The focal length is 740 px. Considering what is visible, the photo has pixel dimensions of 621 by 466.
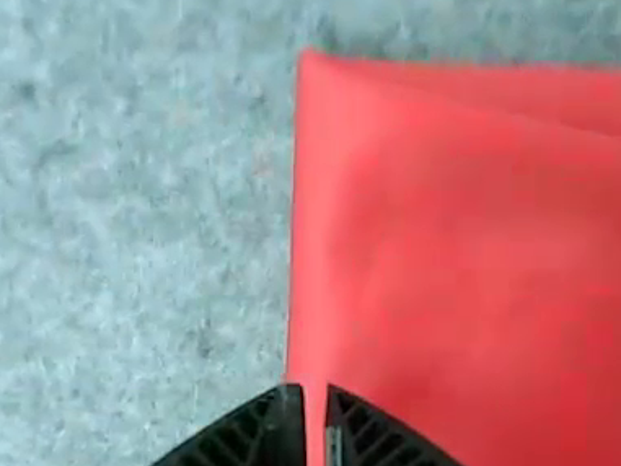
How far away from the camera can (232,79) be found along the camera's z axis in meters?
0.176

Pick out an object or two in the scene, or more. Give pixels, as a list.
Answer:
- shirt [564, 328]

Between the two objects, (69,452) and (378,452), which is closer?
(378,452)

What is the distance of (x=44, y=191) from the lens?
18.5cm

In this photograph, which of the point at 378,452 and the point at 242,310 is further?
the point at 242,310

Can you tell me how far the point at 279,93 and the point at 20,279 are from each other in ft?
0.269

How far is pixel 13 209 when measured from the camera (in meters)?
0.187

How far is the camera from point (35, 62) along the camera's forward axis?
0.574 feet

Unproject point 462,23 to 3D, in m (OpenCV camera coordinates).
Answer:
(0.033, -0.046, 0.166)

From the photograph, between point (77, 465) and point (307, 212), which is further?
point (77, 465)

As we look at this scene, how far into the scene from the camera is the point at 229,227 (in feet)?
0.615

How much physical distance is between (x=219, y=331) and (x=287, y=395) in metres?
0.079

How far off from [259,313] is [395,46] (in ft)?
0.245

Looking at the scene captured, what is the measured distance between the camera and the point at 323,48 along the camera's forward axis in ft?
0.567

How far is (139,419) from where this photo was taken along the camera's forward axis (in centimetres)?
20.5

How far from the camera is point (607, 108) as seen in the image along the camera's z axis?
160mm

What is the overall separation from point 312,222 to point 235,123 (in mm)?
31

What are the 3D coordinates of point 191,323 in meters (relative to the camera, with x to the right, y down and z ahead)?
(-0.031, 0.024, 0.195)
